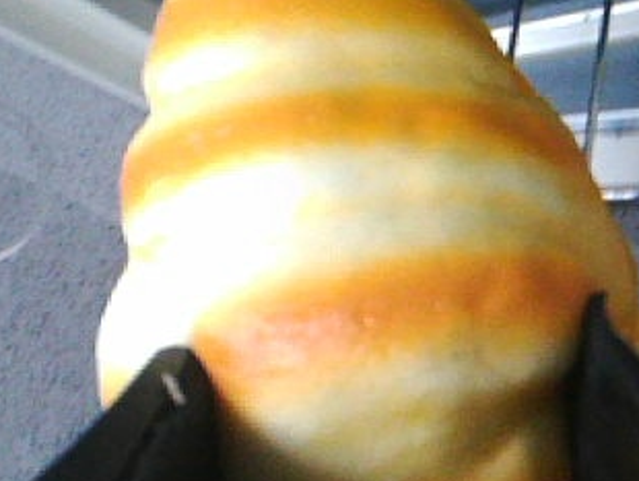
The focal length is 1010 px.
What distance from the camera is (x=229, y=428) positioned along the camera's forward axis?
0.338 feet

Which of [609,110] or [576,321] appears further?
[609,110]

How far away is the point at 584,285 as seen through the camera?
4.37 inches

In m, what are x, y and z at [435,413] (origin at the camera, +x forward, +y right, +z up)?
(0.098, 0.011, -0.016)

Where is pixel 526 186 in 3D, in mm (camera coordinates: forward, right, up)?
(109, 23, 6)

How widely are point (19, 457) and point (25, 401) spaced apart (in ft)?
0.080

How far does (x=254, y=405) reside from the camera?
3.94 inches

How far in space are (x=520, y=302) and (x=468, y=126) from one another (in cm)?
2.0

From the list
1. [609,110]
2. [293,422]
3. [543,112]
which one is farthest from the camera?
[609,110]

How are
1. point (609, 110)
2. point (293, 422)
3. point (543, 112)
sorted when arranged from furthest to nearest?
point (609, 110)
point (543, 112)
point (293, 422)

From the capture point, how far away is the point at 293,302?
99mm

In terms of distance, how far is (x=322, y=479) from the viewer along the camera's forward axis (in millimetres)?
99

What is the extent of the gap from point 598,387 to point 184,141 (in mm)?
50

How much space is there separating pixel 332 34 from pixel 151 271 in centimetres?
3.2

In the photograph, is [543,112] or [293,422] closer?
[293,422]

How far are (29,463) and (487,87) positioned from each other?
0.367m

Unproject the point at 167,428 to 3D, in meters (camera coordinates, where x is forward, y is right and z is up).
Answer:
(0.097, -0.014, -0.017)

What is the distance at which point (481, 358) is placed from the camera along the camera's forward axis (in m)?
0.100

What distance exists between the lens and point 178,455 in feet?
0.322

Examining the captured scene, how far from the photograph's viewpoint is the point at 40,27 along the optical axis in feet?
0.988

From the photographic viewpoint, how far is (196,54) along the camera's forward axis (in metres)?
0.113

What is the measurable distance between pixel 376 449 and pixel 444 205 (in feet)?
0.081
